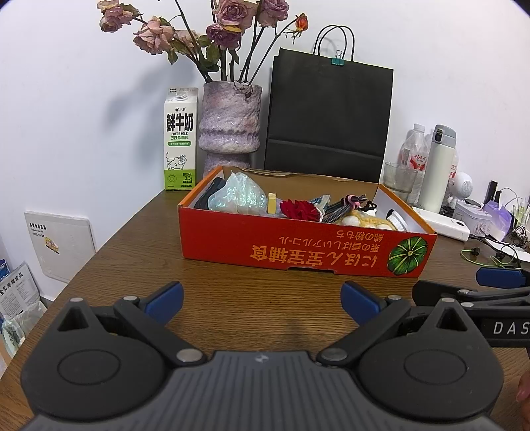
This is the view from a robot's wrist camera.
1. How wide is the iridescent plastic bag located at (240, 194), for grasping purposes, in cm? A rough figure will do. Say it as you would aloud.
Five centimetres.
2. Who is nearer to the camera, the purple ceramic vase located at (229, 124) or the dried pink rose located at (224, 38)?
The dried pink rose.
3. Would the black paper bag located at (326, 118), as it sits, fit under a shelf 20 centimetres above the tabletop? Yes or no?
No.
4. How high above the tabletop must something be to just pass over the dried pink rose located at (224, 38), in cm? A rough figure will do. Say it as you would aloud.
Thirty-three centimetres.
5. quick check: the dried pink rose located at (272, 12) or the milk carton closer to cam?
The dried pink rose.
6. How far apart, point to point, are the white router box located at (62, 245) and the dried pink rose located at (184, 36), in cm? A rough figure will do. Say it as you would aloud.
Eighty-five centimetres.
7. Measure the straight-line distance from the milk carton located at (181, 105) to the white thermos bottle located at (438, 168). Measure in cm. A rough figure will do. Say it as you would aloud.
Fifty-nine centimetres.
